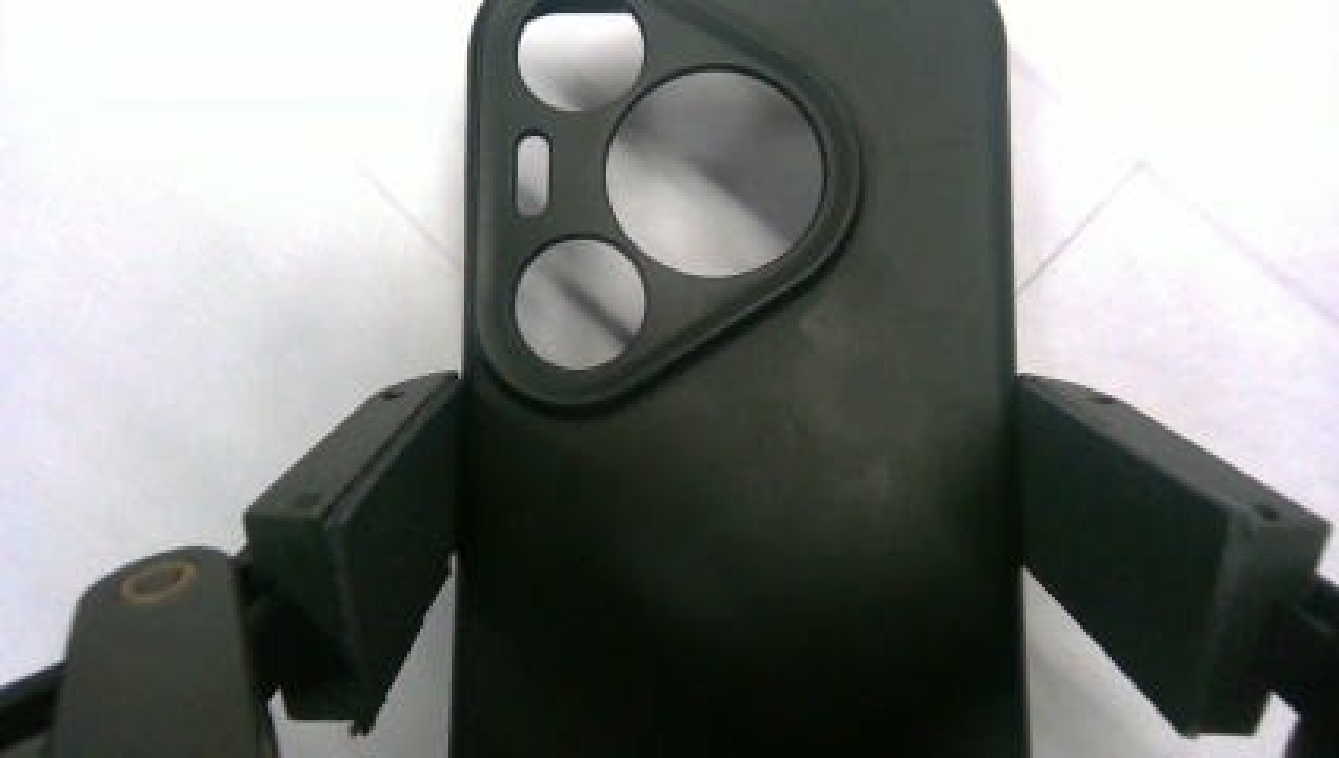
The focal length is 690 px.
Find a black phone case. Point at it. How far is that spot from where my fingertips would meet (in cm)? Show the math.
Where the fingertips would meet: pixel (722, 418), depth ≈ 11.2 cm
Black phone case: pixel (740, 557), depth ≈ 8.3 cm
Forward = object depth - fingertip depth = 8.3 - 11.2 = -2.9 cm
Right of the fingertips ≈ 0.0 cm
Down from the fingertips ≈ 1.5 cm
Distance = √(forward² + right² + down²) = √((-2.9)² + 0.0² + 1.5²) = 3.3 cm
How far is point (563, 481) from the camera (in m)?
0.08
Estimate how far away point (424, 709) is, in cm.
10.2
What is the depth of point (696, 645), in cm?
8.3
